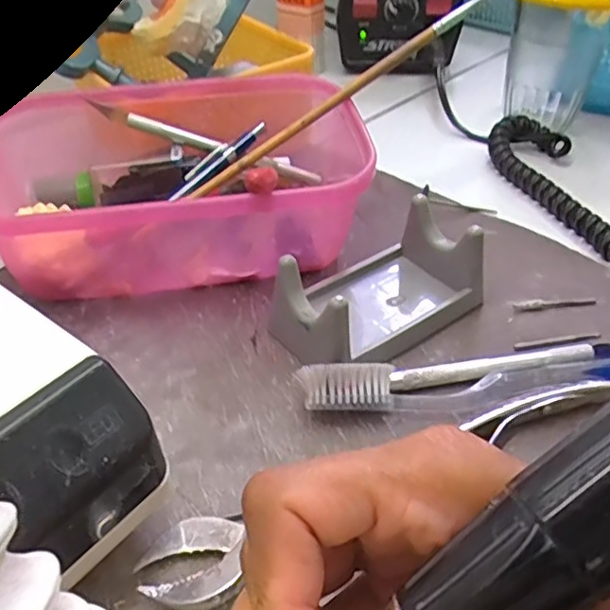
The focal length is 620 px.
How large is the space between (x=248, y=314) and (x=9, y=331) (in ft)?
0.409

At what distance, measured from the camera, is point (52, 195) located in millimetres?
332

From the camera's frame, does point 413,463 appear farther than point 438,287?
No

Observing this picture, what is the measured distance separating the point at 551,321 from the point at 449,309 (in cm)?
4.9

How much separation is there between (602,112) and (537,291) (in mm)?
242

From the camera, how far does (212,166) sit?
1.131 feet

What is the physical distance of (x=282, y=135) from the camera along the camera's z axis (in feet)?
1.056

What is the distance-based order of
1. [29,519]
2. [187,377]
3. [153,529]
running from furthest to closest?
[187,377]
[153,529]
[29,519]

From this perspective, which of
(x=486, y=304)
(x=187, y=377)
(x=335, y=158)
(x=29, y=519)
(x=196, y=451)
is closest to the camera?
(x=29, y=519)

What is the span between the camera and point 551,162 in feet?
1.390

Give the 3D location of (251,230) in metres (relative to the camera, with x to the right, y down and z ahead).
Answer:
(-0.029, -0.040, 0.331)

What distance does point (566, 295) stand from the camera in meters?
0.313

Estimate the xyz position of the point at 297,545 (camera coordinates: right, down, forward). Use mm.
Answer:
(-2, 51, 131)

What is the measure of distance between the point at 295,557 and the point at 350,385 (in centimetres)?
12.3

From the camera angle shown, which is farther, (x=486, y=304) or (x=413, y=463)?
(x=486, y=304)

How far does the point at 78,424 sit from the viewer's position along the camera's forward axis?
17.8 centimetres

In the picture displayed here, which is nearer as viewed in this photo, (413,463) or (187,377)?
(413,463)

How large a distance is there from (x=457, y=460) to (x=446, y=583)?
2.9 centimetres

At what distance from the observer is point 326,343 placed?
25.9cm

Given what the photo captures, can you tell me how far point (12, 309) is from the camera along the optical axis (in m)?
0.209

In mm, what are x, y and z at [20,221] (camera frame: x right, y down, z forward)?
(-123, -36, 265)

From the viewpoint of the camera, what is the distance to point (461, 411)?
25.7 centimetres

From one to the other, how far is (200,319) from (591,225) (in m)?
0.220
